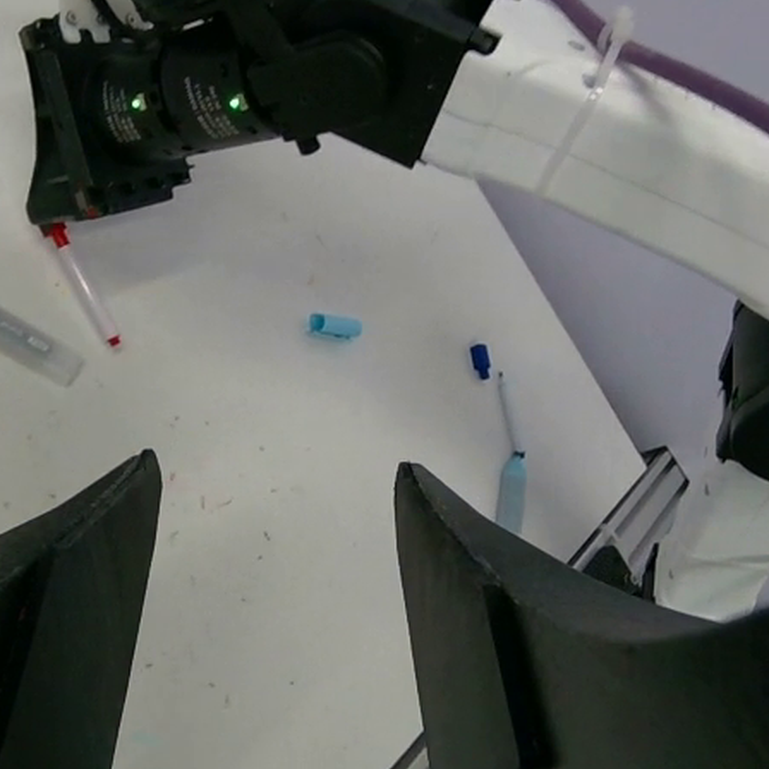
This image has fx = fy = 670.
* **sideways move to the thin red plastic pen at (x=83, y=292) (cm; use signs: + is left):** +14.9
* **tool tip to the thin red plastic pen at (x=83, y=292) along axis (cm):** 26.1
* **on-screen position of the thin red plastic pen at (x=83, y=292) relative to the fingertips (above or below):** above
